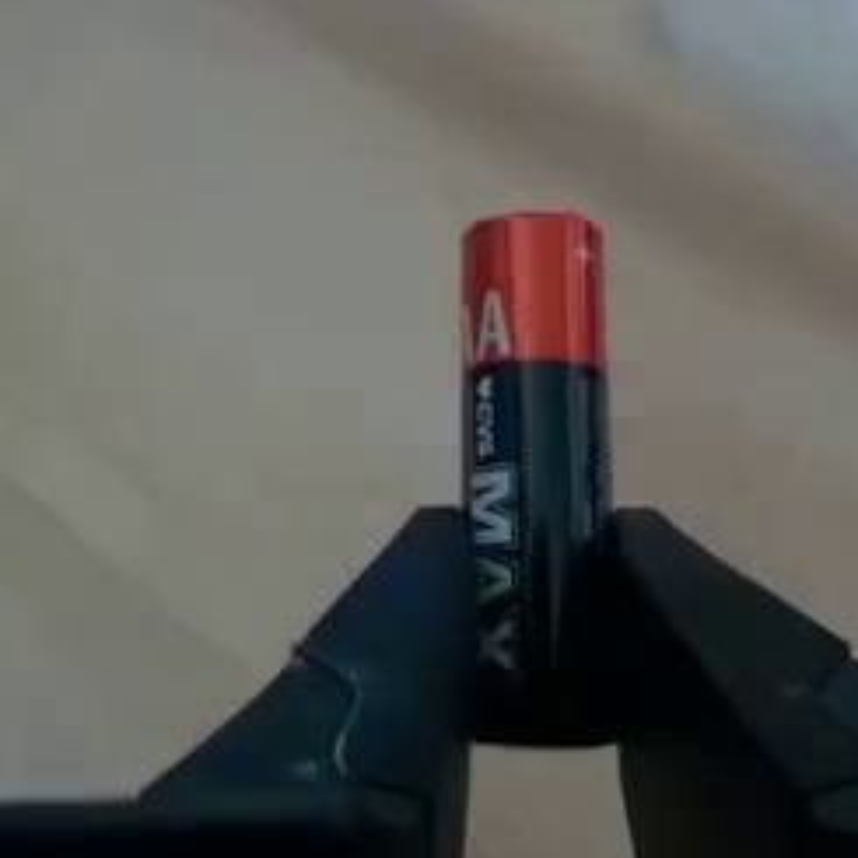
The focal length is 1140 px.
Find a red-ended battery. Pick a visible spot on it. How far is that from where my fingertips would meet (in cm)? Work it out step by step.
Where the fingertips would meet: pixel (539, 546), depth ~ 10.9 cm
Red-ended battery: pixel (534, 327), depth ~ 10.3 cm
Ahead = object depth - fingertip depth = 10.3 - 10.9 = -0.6 cm
Right of the fingertips ~ -0.1 cm
Down from the fingertips ~ -2.1 cm
Distance = sqrt(ahead**2 + right**2 + down**2) = sqrt((-0.6)**2 + (-0.1)**2 + (-2.1)**2) = 2.2 cm
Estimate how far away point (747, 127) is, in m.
0.235
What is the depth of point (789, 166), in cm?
23.1
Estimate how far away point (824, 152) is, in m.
0.233
